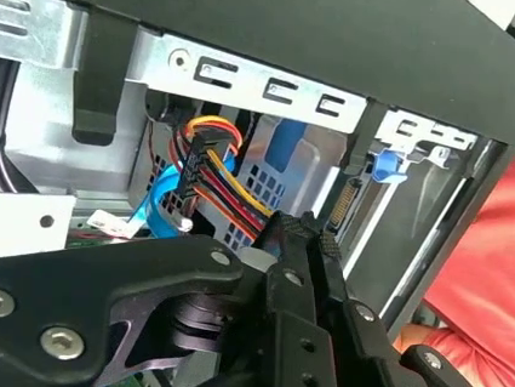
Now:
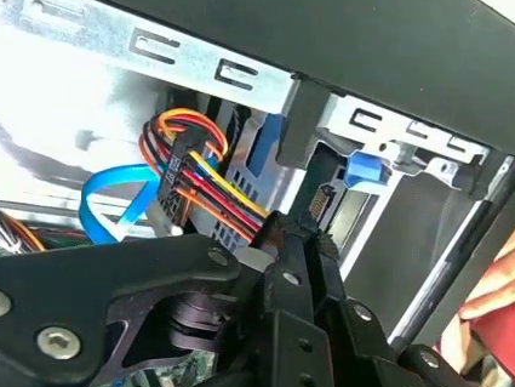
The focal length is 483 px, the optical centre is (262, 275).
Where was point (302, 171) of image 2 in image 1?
[336, 169]
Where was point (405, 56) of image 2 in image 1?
[444, 75]
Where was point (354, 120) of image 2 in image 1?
[399, 129]
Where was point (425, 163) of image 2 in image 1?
[428, 151]
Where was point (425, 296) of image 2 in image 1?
[419, 260]
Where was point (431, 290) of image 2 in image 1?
[424, 254]
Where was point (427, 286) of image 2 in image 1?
[421, 252]
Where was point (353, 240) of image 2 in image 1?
[368, 221]
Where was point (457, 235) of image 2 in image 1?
[446, 208]
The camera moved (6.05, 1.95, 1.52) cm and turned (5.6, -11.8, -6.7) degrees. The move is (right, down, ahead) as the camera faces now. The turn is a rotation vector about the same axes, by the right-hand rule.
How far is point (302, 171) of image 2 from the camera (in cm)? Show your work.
Same point in image 1: (336, 169)
Lens distortion: small
With the camera's turn undone = (336, 169) rotated by (-5.6, 11.8, 6.7) degrees = (450, 229)
Shift in x = 450 − 302 = 148 px
Pixels from centre = 450 − 262 = 188 px
Depth = (focal length × move right − pixels from centre × move ahead) / shift = (483 × 6.05 − 188 × 1.52) / 148 = (2922.15 − 285.76) / 148 = 2636.39 / 148 = 17.8 cm
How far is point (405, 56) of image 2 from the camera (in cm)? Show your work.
Same point in image 1: (444, 75)
Lens distortion: small
With the camera's turn undone = (444, 75) rotated by (-5.6, 11.8, 6.7) degrees = (582, 140)
Shift in x = 582 − 405 = 177 px
Pixels from centre = 582 − 262 = 320 px
Depth = (focal length × move right − pixels from centre × move ahead) / shift = (483 × 6.05 − 320 × 1.52) / 177 = (2922.15 − 486.4) / 177 = 2435.75 / 177 = 13.8 cm
